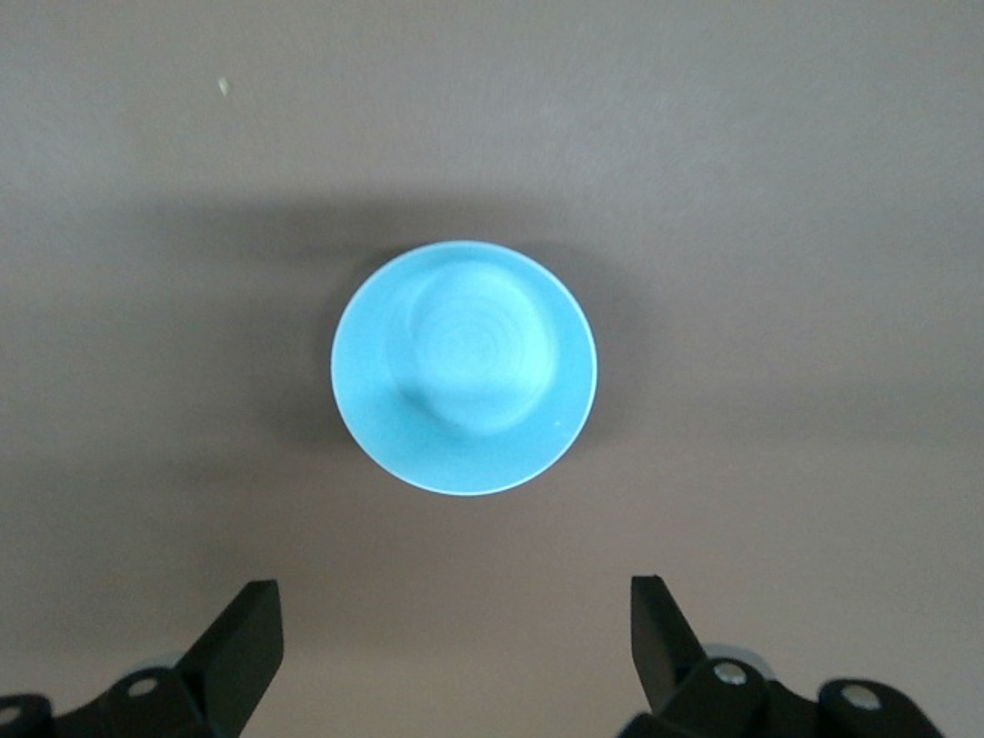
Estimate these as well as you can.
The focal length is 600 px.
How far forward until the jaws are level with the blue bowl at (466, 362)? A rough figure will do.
6 in

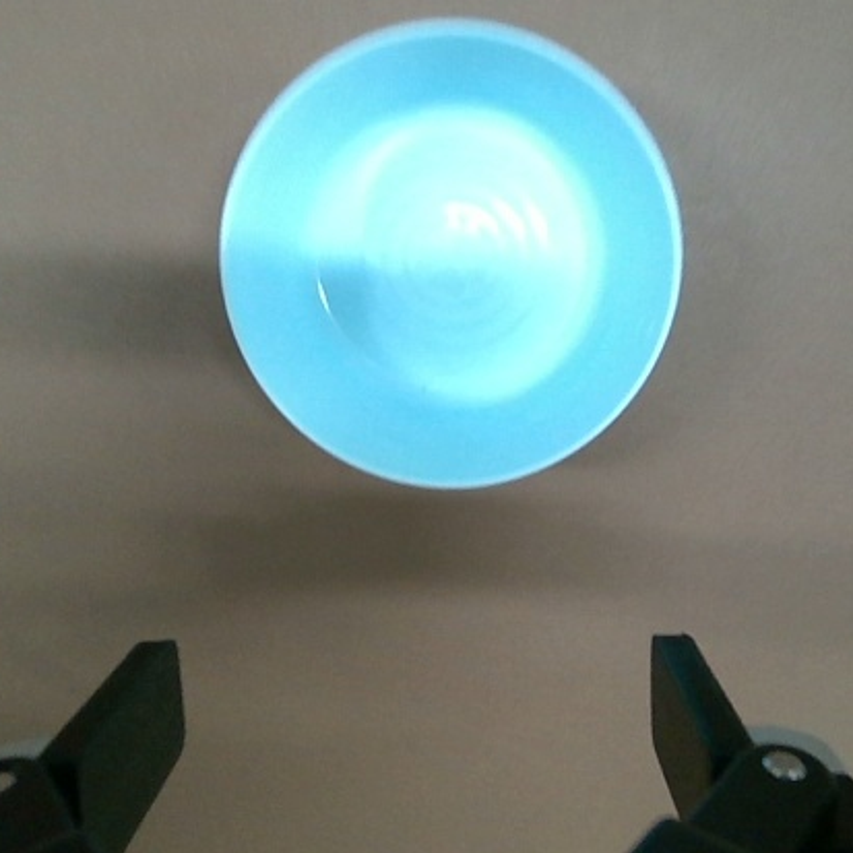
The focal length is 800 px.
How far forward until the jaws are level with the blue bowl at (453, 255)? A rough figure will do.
4 in

